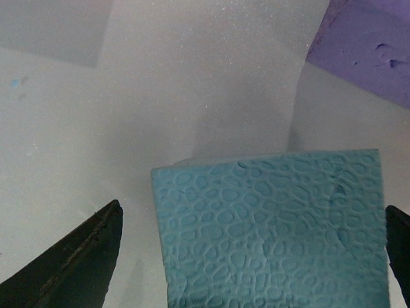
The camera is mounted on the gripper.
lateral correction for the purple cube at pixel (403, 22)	Right
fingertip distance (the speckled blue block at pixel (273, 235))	0.8 in
